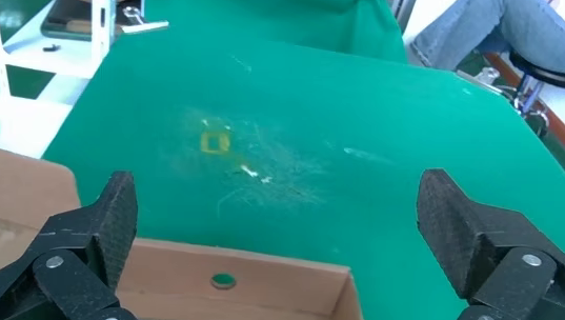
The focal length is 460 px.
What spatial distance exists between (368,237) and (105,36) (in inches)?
17.10

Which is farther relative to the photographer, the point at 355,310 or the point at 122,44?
the point at 122,44

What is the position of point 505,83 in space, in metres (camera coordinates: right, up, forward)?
(1.315, 0.454, 2.819)

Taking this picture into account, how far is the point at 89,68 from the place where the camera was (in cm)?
133.2

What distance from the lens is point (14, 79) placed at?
1645 mm

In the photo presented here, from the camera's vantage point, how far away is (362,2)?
46.40 inches

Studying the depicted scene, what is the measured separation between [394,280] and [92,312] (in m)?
0.35

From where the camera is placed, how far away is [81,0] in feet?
5.24

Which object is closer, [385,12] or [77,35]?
[385,12]

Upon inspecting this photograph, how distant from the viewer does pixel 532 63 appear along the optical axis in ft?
5.76

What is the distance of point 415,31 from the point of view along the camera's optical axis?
176.7 centimetres

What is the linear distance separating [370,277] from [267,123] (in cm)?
22.4

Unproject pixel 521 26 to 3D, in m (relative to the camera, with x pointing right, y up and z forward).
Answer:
(0.825, 0.464, 1.651)

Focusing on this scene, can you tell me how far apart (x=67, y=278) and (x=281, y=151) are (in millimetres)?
416

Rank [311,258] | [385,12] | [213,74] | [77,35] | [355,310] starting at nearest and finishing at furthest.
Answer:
[355,310]
[311,258]
[213,74]
[385,12]
[77,35]

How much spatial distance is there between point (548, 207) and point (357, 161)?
0.22 meters

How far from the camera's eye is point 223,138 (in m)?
0.50

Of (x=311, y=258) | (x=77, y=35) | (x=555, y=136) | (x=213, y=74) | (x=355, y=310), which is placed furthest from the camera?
(x=555, y=136)

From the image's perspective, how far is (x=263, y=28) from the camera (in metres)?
1.19

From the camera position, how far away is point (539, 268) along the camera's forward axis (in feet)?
0.35

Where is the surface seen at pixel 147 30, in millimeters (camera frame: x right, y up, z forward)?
(-201, 194, 665)

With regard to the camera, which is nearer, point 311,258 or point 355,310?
point 355,310

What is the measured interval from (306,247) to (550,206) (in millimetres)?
314
